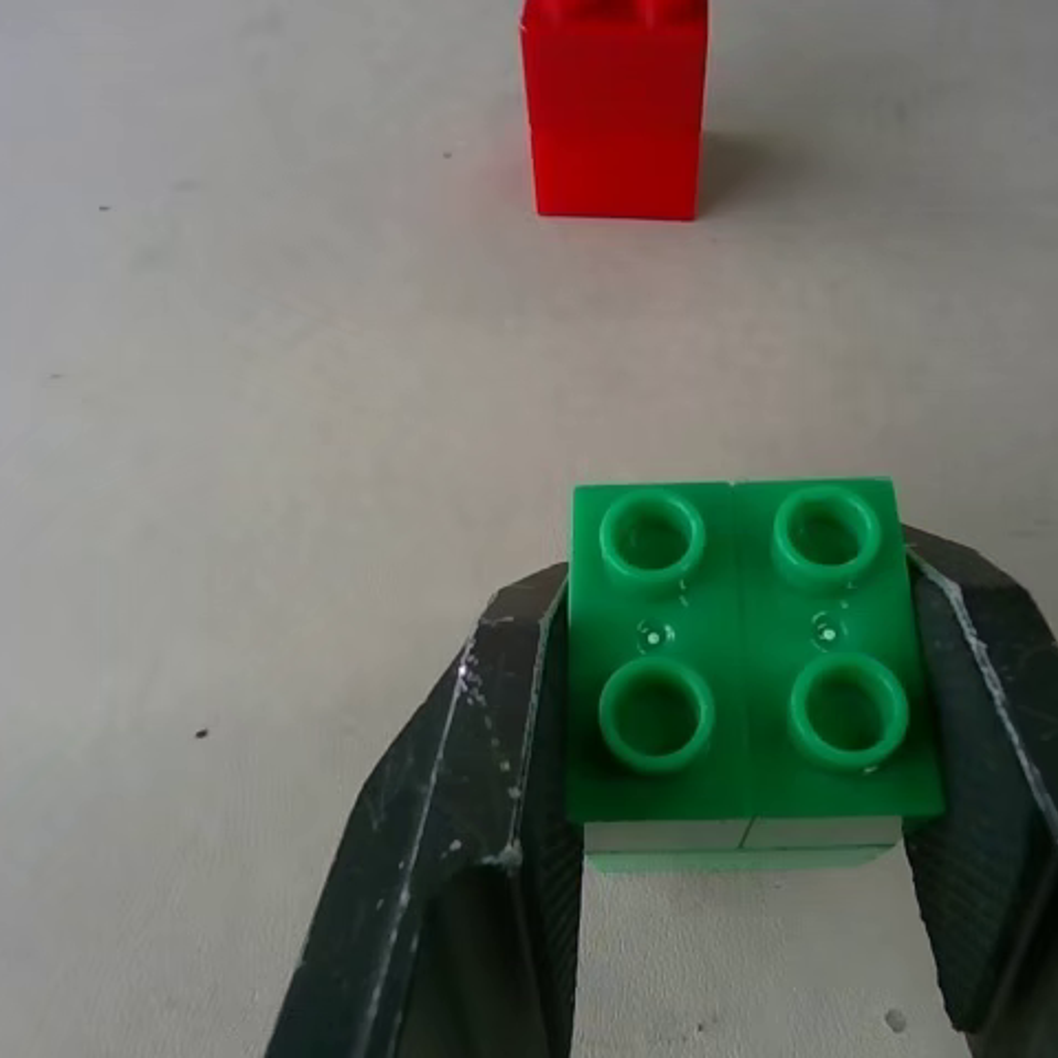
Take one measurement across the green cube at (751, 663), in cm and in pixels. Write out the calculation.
Physical size ≈ 3.9 cm
Opposite edges: (747, 484), (756, 863)
Apparent size = √((756 - 747)² + (863 - 484)²) = 379 px
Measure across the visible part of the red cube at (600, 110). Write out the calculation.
Physical size ≈ 2.9 cm
Opposite edges: (530, 110), (702, 110)
Apparent size = 702 - 530 = 172 px
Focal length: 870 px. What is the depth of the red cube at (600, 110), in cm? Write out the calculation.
Depth = focal length × physical size / apparent size = 870 × 2.9 / 172 = 14.7 cm
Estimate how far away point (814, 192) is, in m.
0.17
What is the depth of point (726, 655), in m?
0.08
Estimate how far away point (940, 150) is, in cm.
17.5
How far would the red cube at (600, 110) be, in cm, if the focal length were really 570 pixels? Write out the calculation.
Depth = focal length × physical size / apparent size = 570 × 2.9 / 172 = 9.6 cm
